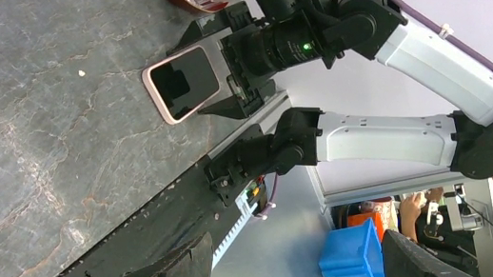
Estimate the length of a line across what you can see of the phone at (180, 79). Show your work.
True size ≈ 7.7 cm
Opposite edges: (169, 57), (196, 110)
Size in the image = √((196 - 169)² + (110 - 57)²) = 59 px
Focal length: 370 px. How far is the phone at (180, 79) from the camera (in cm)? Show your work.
Depth = focal length · true size / size in the image = 370 · 7.7 / 59 = 48.3 cm
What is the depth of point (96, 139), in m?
0.379
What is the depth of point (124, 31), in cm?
44.1
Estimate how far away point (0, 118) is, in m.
0.299
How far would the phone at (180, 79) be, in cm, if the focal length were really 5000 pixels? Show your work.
Depth = focal length · true size / size in the image = 5000 · 7.7 / 59 = 652.5 cm
